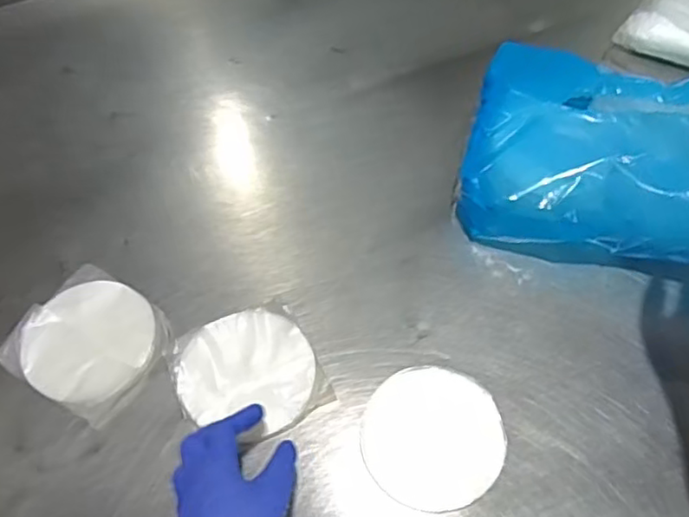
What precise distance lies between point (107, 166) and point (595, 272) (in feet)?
1.899

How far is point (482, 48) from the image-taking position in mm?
851

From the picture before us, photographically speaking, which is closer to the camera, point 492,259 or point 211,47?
point 492,259

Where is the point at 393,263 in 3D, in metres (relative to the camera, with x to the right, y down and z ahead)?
(0.050, 0.005, 0.653)

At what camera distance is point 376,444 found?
0.554 meters

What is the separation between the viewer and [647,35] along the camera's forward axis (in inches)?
31.91

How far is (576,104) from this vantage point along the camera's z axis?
666mm

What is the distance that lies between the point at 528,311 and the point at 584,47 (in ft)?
1.368

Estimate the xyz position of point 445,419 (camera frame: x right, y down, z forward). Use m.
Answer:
(0.089, 0.142, 0.564)

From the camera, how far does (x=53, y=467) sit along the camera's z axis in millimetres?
565

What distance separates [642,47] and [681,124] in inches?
9.93

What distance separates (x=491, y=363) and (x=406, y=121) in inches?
12.51

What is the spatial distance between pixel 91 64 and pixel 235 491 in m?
0.654

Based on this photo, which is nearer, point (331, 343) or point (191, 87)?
point (331, 343)

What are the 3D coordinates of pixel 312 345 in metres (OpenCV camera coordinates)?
(-0.030, 0.083, 0.608)

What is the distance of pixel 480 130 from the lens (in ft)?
2.259

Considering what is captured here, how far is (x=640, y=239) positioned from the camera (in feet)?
2.060

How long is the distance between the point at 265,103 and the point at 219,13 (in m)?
0.214

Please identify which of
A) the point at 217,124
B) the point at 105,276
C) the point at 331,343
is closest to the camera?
the point at 331,343

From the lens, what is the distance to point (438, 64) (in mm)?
837

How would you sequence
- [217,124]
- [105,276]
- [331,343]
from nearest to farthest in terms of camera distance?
1. [331,343]
2. [105,276]
3. [217,124]

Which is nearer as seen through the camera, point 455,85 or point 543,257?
point 543,257

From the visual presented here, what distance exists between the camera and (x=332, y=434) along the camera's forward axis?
56.2 cm
